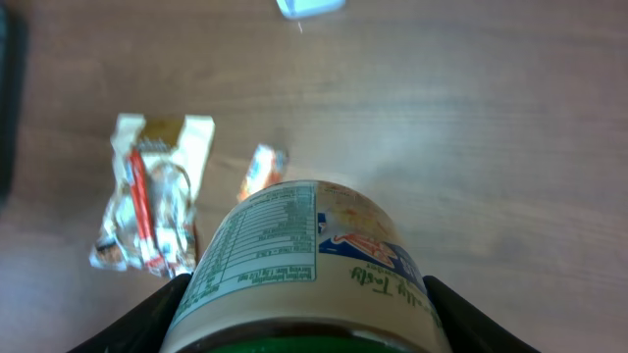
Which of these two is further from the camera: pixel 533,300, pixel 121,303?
pixel 121,303
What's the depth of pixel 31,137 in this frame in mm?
511
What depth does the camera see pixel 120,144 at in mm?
462
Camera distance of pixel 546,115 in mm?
381
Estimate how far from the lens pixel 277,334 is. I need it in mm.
59
